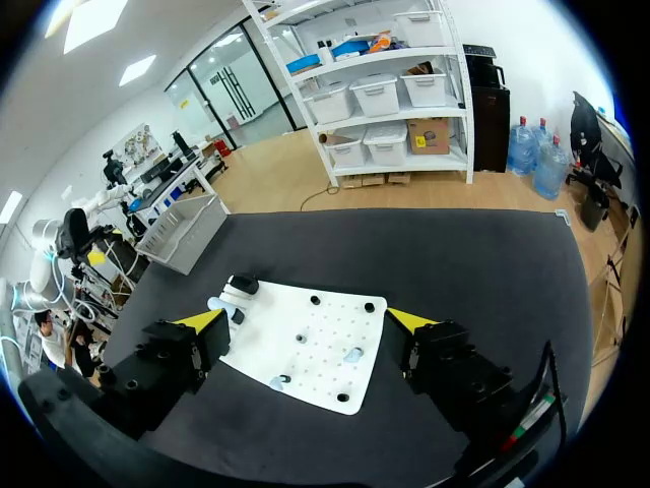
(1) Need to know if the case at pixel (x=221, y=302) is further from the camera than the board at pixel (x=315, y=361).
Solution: yes
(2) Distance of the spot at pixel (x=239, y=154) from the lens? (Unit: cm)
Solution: roughly 388.6 cm
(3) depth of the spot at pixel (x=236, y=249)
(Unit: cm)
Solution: roughly 47.4 cm
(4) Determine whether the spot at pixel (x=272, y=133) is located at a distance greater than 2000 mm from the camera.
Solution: yes
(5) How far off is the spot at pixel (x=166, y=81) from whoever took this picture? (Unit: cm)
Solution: roughly 299.0 cm
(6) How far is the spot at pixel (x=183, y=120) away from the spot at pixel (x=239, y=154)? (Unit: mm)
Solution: roughly 1946 mm
